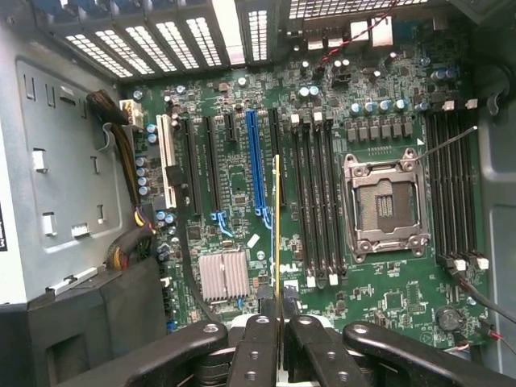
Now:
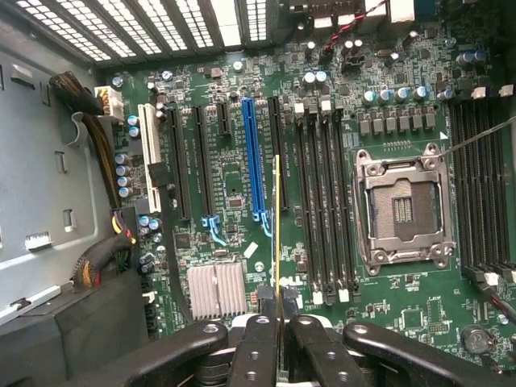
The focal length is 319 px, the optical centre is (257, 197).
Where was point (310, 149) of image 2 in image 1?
[305, 153]
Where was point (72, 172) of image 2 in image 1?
[102, 173]
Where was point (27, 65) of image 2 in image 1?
[69, 86]
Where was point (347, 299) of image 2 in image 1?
[336, 282]
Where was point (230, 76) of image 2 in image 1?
[236, 90]
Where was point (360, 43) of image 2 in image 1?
[348, 62]
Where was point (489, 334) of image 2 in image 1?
[460, 313]
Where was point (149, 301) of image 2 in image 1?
[165, 285]
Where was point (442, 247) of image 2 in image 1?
[419, 239]
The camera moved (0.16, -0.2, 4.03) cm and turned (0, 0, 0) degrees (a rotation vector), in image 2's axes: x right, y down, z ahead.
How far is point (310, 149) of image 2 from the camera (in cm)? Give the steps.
Same point in image 1: (305, 153)
Lens distortion: small
Without the rotation = (305, 153) rotated by (0, 0, 0) degrees = (305, 153)
Shift in x = 305 - 310 = -5 px, too small to triangulate
Depth by eye ≈ 25.6 cm
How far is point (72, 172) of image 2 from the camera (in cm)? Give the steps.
Same point in image 1: (102, 173)
Lens distortion: small
Without the rotation = (102, 173) rotated by (0, 0, 0) degrees = (102, 173)
Shift in x = 102 - 72 = 30 px
Pixels from centre = 102 - 257 = -155 px
Depth = (focal length × move right - pixels from centre × move ahead) / shift = (319 × 0.16 - (-155) × 4.03) / 30 = (51.04 - (-624.65)) / 30 = 675.69 / 30 = 22.5 cm
